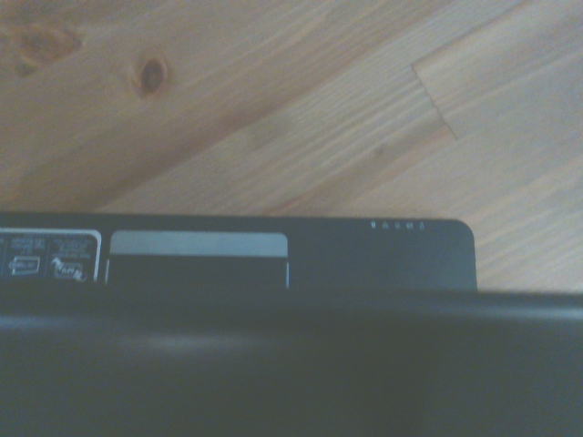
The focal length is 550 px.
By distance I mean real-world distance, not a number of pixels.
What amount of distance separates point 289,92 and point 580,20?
0.16 meters

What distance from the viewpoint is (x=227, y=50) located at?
288 mm

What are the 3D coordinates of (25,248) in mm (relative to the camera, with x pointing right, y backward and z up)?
(-124, -263, -11)

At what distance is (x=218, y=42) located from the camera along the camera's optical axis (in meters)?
0.29

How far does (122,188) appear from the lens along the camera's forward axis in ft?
0.90

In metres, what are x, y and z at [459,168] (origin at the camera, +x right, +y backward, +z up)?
(0.085, -0.276, 0.028)

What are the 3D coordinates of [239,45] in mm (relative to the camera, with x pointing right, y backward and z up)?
(-26, -288, 93)

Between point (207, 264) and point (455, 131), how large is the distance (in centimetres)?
14.0

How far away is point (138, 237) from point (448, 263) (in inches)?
5.81

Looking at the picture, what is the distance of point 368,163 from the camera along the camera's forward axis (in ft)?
0.91

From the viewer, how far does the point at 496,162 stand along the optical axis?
0.905 feet

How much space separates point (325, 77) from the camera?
285mm

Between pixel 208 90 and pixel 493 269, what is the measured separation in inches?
6.59

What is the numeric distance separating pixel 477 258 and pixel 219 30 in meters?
0.17

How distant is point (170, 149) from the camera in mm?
279

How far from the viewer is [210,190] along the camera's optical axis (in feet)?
0.90

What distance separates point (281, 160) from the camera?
277 mm
